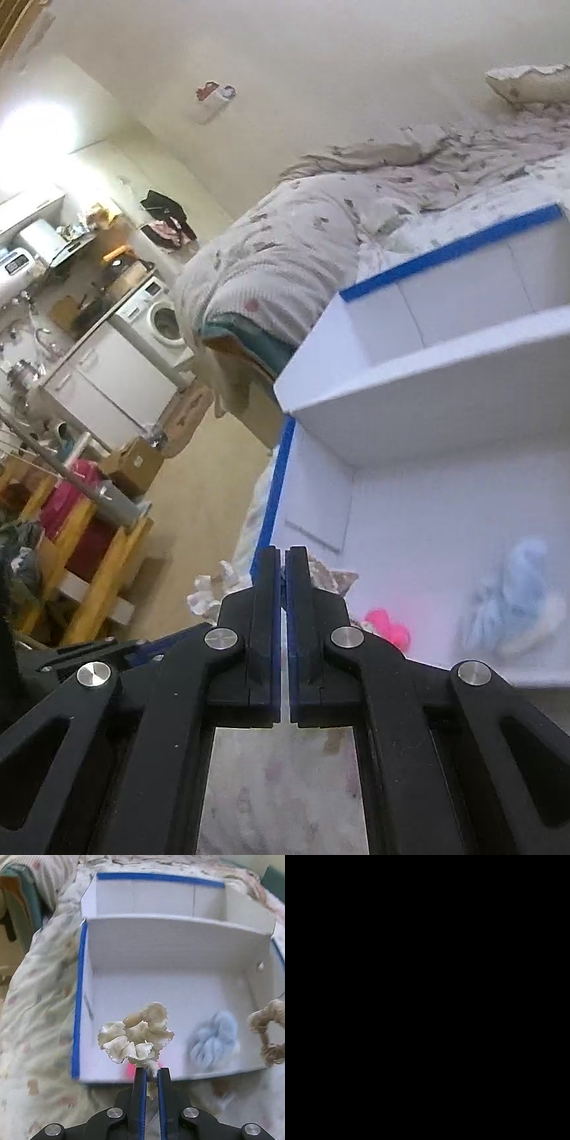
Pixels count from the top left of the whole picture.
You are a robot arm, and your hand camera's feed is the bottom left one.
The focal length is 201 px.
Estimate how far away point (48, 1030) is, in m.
0.316
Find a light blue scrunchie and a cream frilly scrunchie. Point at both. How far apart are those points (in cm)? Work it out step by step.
Light blue scrunchie: at (214, 1040), depth ≈ 29.9 cm
Cream frilly scrunchie: at (135, 1035), depth ≈ 12.5 cm
Offset in the image plane ≈ 10.9 cm
Depth offset = 29.9 - 12.5 = 17.4 cm
Distance = √(offset in the image plane² + depth offset²) = √(10.9² + 17.4²) = 20.5 cm
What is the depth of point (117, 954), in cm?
34.2
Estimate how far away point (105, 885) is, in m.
0.407
